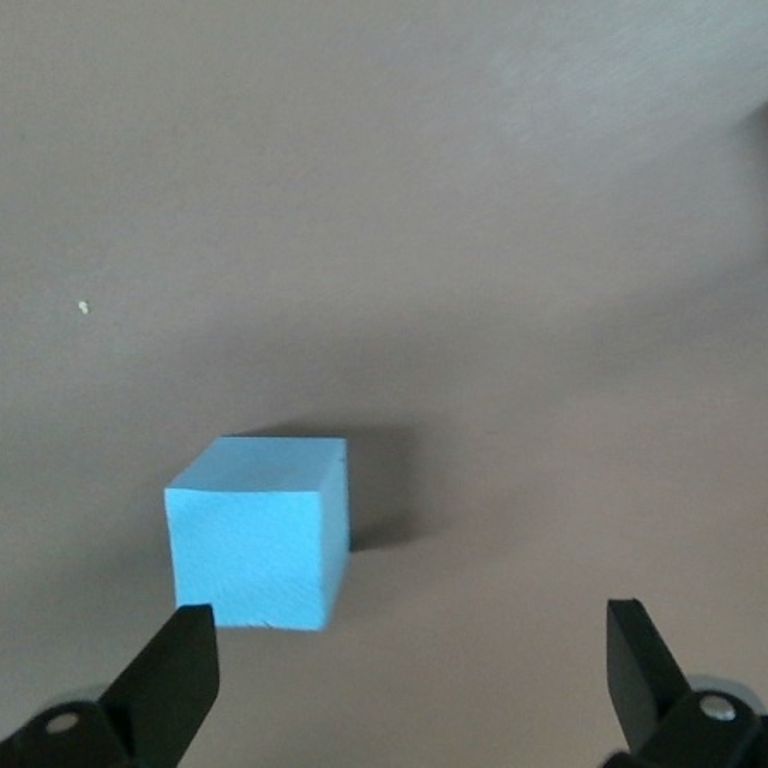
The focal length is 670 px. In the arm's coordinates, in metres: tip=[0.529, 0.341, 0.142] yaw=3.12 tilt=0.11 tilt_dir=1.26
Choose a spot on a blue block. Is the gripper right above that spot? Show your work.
Blue block: pixel (256, 511)
Where the gripper would land: (439, 435)
Gap right in the image: about -0.058 m
Gap up in the image: about 0.000 m
Image right, in the arm's axes = (cos(yaw), sin(yaw)) = (cos(3.12), sin(3.12)) = (-1.000, 0.022)
Image up, in the arm's axes = (-sin(yaw), cos(yaw)) = (-0.022, -1.000)
Move = gap right * image right + gap up * image up = -0.058 * (-1.000, 0.022) + 0.000 * (-0.022, -1.000) = (0.058, -0.001) m
New position = tip + move = (0.529, 0.341) + (0.058, -0.001) = (0.587, 0.340) m
Length of the move = sqrt(0.058^2 + (-0.001)^2) = 0.058 m
Lined up (within 0.02 m)? 0.058 >= 0.02, so no
